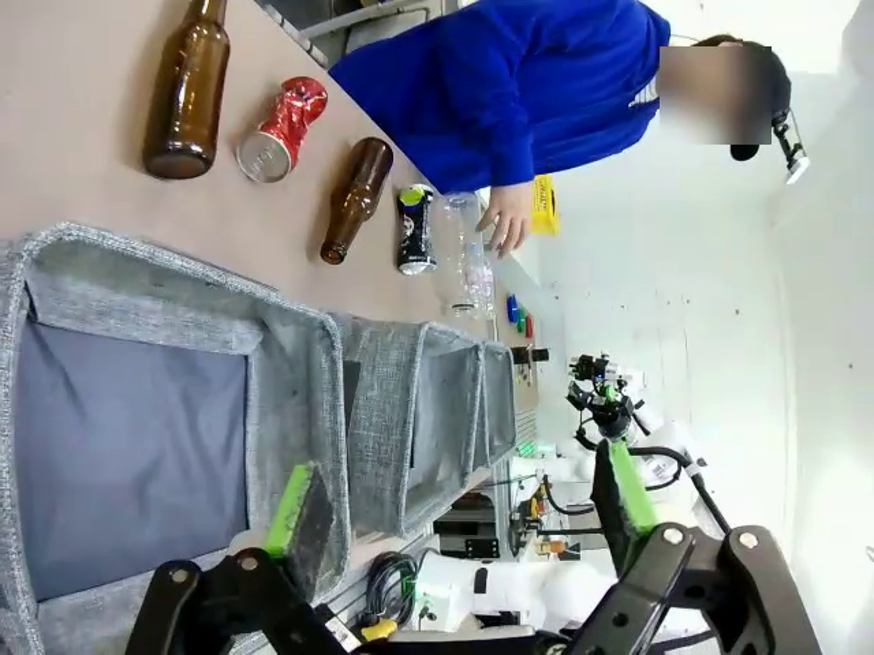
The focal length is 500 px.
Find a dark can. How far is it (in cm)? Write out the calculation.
Location: (417, 259)
Endpoints: (417, 184), (417, 273)
Size in the image = 273 − 184 = 89 px
True size ≈ 13.3 cm
Distance = focal length × true size ÷ size in the image = 500 × 13.3 ÷ 89 = 74.7 cm
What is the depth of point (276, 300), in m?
0.320
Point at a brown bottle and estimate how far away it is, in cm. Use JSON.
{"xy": [357, 194], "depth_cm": 52.9}
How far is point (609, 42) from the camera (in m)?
0.728
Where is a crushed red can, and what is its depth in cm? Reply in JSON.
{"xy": [268, 153], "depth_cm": 39.9}
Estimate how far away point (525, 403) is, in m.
2.540
